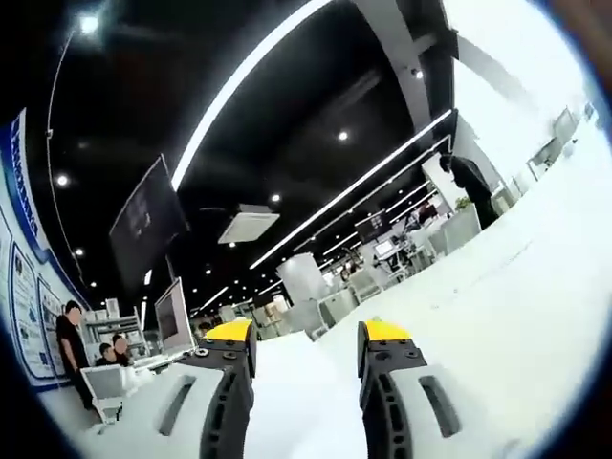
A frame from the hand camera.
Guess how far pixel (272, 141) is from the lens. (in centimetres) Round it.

~257cm

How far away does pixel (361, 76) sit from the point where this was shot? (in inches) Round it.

~79in

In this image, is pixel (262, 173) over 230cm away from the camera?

yes

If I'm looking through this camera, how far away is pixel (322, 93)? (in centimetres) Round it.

~211cm

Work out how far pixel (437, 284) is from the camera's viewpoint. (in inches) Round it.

~20in

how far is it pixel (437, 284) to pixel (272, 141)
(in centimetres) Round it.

~265cm

